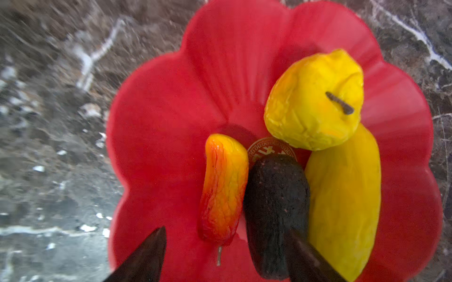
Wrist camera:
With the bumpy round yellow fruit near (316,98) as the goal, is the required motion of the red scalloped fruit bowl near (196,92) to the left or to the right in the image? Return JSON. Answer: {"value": "right"}
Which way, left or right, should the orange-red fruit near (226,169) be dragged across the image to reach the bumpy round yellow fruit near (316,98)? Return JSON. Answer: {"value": "right"}
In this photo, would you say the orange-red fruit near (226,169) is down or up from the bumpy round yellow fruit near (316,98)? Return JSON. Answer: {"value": "down"}
